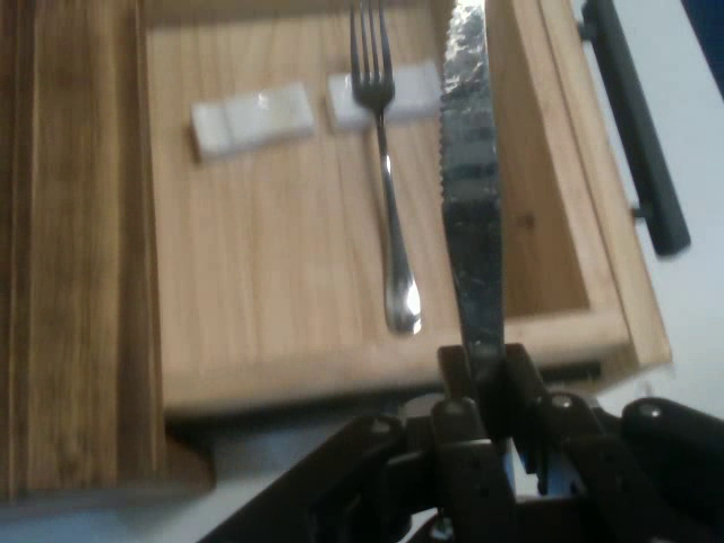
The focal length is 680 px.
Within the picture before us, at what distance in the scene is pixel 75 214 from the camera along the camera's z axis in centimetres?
30.1

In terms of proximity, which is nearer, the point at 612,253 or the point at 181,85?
the point at 612,253

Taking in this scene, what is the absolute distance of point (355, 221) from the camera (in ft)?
1.408

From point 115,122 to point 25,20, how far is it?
0.075 m

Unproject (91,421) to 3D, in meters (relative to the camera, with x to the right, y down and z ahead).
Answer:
(-0.107, 0.060, 0.273)

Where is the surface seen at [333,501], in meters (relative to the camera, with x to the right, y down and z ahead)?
(-0.005, 0.038, 0.113)

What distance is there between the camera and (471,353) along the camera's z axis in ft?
0.553

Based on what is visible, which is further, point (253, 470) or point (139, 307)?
point (253, 470)

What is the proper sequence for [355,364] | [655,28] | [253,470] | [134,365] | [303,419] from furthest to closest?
[655,28]
[253,470]
[303,419]
[355,364]
[134,365]

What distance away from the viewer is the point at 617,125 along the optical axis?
16.67 inches

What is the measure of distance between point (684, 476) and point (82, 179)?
0.269 metres

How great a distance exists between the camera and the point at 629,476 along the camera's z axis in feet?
0.345

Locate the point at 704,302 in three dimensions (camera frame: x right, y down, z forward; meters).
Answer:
(0.218, 0.020, 0.441)

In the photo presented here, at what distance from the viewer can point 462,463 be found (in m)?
0.111

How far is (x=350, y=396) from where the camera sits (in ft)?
1.071

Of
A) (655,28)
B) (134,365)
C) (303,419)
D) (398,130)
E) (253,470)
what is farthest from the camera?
(655,28)

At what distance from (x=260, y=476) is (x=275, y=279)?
11.6cm

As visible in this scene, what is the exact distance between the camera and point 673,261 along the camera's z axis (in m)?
0.450

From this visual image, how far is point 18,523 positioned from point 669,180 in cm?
41.9

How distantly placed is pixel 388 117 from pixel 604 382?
0.209 m

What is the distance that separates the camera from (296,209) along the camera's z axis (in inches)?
16.91

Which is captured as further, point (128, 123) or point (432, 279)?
point (432, 279)

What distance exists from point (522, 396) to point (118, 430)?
0.184m
